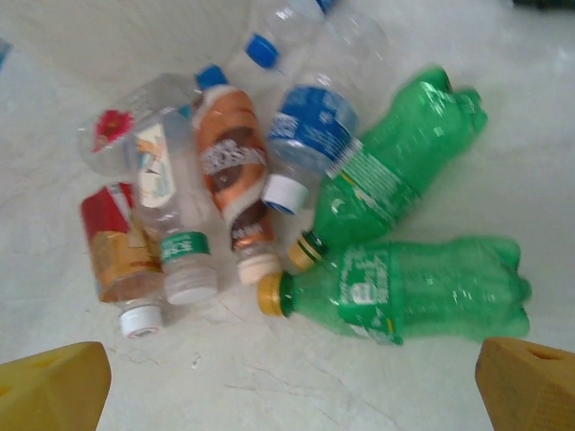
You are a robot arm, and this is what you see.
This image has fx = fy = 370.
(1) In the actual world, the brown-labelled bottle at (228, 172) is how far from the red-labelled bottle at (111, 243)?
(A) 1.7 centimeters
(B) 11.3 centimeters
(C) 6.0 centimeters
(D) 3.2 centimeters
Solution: B
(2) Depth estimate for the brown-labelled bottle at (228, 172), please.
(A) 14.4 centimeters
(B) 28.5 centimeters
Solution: B
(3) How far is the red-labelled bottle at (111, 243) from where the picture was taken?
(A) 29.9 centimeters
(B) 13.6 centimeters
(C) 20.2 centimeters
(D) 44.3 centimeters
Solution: A
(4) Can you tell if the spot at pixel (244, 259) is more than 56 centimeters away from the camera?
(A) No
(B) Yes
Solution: A
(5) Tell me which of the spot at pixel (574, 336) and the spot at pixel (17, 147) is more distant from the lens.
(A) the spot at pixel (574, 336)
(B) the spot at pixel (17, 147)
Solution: B
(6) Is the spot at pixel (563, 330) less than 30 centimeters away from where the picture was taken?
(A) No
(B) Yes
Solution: B
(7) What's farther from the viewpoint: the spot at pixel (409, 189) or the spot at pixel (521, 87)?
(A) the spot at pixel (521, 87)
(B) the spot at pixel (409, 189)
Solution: A
